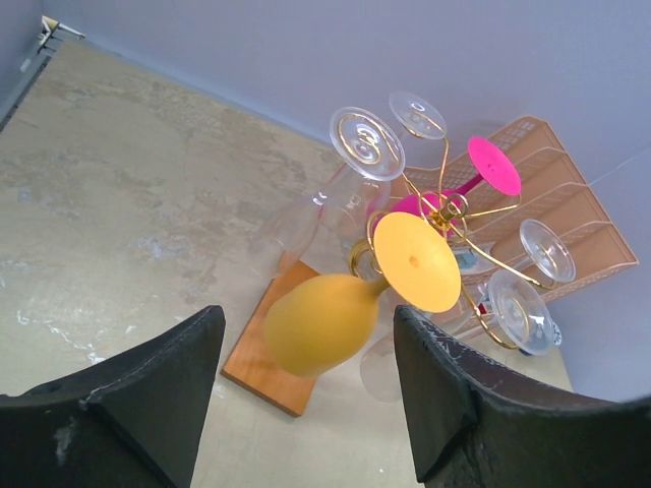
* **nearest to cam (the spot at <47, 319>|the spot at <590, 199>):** the spot at <47, 319>
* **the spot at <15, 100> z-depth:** 551 millimetres
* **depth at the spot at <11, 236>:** 464 millimetres
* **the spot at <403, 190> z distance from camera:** 758 millimetres
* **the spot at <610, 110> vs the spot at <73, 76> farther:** the spot at <610, 110>
